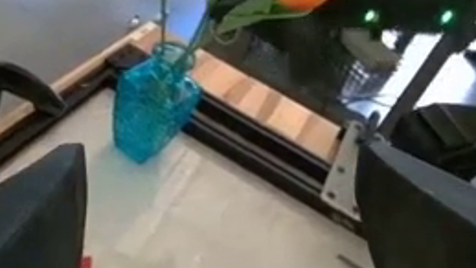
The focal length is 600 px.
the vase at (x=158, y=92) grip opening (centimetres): 11.0
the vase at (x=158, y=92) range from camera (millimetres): 582
